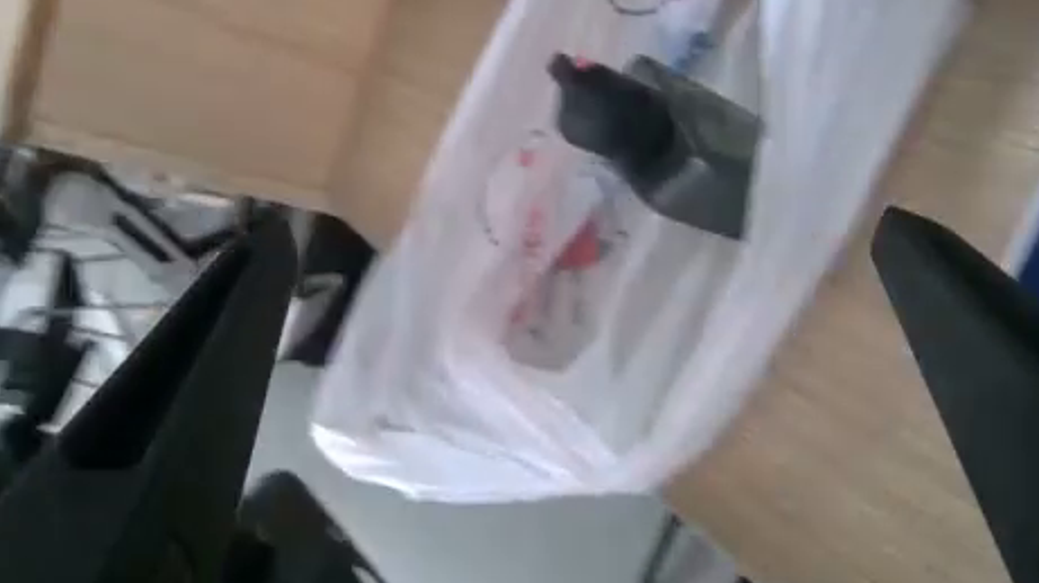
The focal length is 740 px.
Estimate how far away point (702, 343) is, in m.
0.35
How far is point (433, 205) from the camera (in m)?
0.40
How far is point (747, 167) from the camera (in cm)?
30.0
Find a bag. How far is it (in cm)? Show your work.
Position in the image: (564, 332)
Edge pixels: (472, 78), (829, 262)
Size in the image = √((829 − 472)² + (262 − 78)²) = 402 px
Real size ≈ 19.8 cm
Depth = focal length × real size ÷ size in the image = 740 × 19.8 ÷ 402 = 36.4 cm
